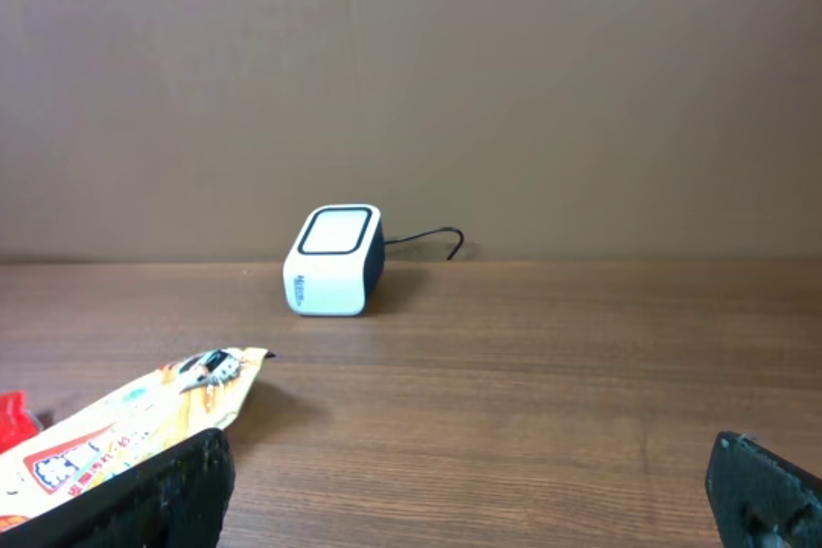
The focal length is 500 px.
To grasp the small white box-shaped scanner at x=334, y=261, the gripper must open about 10 centimetres.
